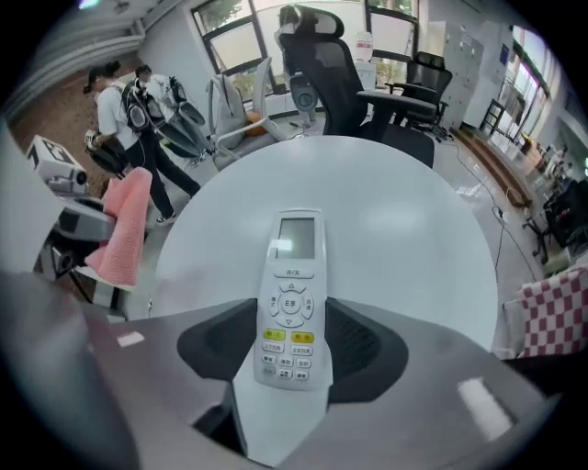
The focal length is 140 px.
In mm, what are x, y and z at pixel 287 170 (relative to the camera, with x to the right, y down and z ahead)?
(-9, -93, 196)

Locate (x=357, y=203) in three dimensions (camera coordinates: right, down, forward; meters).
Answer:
(0.073, -0.033, 0.146)

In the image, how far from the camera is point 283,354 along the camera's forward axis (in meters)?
0.094

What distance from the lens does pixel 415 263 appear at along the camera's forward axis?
0.105 m

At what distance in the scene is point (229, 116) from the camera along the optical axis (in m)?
0.565

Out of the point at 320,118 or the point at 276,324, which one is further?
the point at 320,118

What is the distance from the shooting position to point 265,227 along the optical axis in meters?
0.158

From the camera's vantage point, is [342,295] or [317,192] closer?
[342,295]

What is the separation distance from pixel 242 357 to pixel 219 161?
94.2 centimetres

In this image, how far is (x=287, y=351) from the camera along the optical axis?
3.71 inches

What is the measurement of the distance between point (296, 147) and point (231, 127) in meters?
0.671

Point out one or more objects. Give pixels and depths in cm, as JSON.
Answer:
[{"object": "remote control", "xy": [295, 274], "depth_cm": 11.3}]

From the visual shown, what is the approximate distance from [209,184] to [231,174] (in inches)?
1.84

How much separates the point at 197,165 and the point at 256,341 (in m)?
2.558

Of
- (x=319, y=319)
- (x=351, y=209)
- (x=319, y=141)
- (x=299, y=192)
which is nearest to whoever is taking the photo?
(x=319, y=319)

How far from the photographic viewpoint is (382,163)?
0.166 meters

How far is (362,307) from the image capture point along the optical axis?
8.6 cm

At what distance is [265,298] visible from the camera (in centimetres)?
10.8
